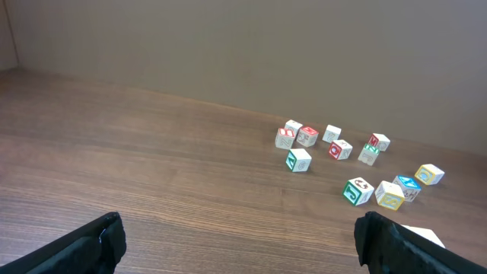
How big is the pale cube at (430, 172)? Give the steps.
Actual size ~ 3.9 cm
Endpoints: (423, 183), (435, 166)
Size in pixels = sqrt((435 - 423)**2 + (183 - 166)**2) = 21 px
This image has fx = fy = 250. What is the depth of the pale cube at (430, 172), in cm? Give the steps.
Depth = focal length * actual size / size in pixels = 250 * 3.9 / 21 = 46.4 cm
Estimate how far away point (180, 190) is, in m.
0.333
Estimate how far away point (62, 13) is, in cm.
53.7
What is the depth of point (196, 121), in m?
0.510
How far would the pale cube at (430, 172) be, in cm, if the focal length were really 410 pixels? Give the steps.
Depth = focal length * actual size / size in pixels = 410 * 3.9 / 21 = 76.1 cm
